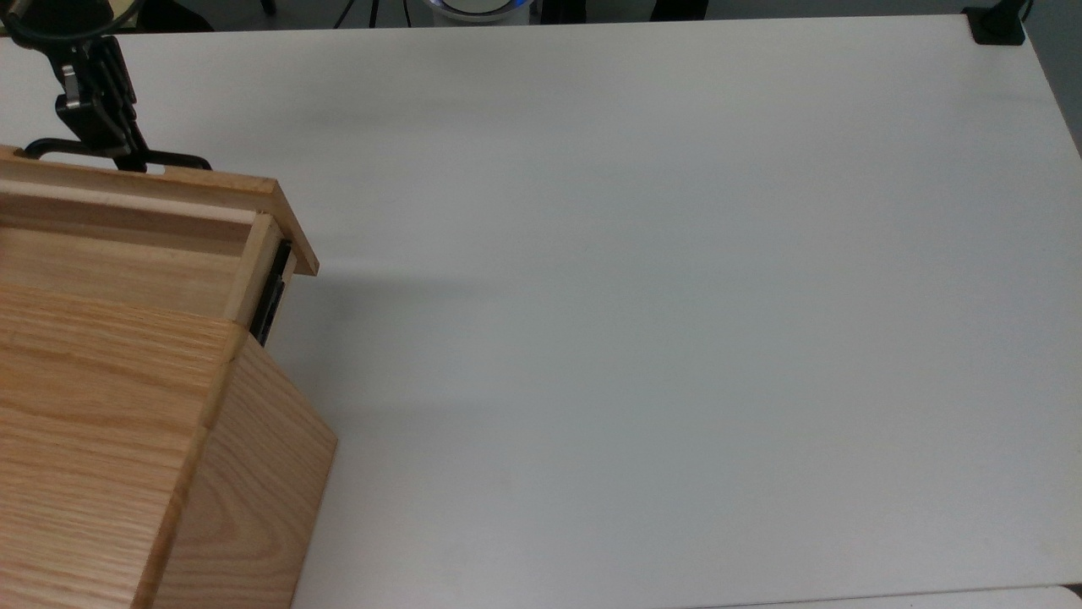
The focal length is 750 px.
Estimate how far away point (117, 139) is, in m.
0.616
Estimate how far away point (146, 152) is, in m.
0.678
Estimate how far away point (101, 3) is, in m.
0.575
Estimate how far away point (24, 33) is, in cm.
55.3
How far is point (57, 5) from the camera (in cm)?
54.6
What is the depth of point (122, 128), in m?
0.630
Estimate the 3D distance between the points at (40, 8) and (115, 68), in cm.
8.5
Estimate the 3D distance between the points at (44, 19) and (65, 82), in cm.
4.6
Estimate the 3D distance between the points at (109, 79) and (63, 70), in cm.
3.8
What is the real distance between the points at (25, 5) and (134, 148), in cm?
13.8
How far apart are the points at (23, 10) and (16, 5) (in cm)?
0.5
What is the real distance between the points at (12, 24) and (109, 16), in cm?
6.4
